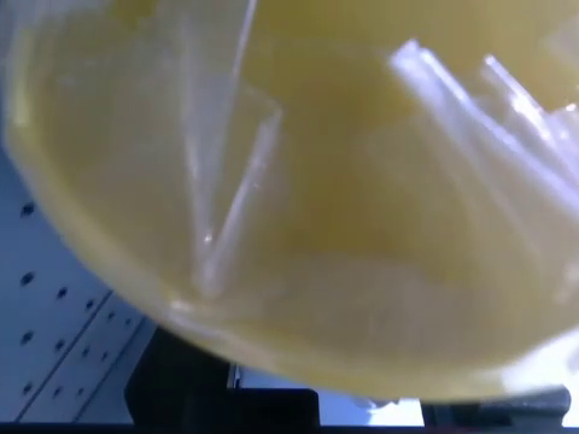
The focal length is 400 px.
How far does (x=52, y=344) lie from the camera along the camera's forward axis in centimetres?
20.6

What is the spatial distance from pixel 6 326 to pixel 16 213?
5.7 centimetres

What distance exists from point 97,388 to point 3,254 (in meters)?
0.141

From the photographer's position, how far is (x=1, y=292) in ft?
0.541

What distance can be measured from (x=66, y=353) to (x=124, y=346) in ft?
0.175

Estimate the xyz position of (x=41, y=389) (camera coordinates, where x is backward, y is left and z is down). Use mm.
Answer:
(-214, 136, 95)

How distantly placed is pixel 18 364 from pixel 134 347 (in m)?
0.092

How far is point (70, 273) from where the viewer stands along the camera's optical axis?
0.648ft

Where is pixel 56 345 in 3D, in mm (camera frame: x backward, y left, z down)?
(-210, 126, 69)

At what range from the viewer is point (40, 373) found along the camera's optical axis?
0.207 meters

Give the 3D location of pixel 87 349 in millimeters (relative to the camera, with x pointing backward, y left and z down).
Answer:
(-235, 122, 80)

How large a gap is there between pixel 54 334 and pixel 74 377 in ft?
0.151

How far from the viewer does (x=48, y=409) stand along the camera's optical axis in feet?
0.740

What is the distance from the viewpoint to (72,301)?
0.678 ft

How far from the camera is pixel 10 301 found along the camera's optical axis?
0.171 meters

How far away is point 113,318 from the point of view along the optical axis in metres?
0.246

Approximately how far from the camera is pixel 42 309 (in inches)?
7.49
